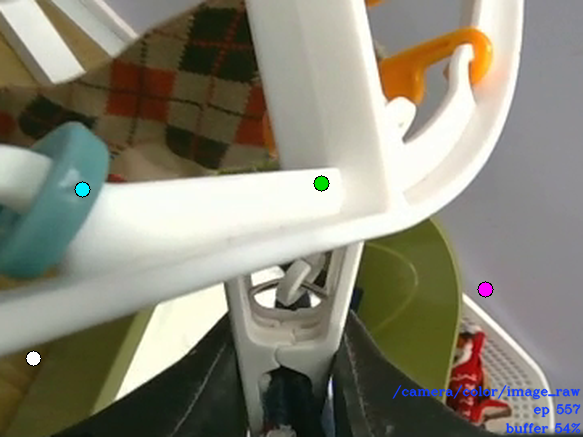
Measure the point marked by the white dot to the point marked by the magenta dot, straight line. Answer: It's about 48.0 cm.
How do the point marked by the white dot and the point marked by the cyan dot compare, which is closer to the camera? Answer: It looks like the point marked by the cyan dot is nearer.
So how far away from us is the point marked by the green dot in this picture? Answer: It's about 10.1 cm away.
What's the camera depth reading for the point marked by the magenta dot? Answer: The depth is 70.8 cm.
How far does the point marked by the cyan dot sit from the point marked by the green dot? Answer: ~4.2 cm
